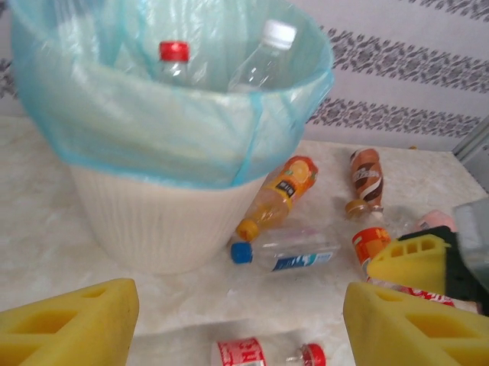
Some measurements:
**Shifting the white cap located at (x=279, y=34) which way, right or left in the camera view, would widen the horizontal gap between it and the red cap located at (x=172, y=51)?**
Right

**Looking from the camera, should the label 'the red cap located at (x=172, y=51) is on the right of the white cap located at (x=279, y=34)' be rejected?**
Yes

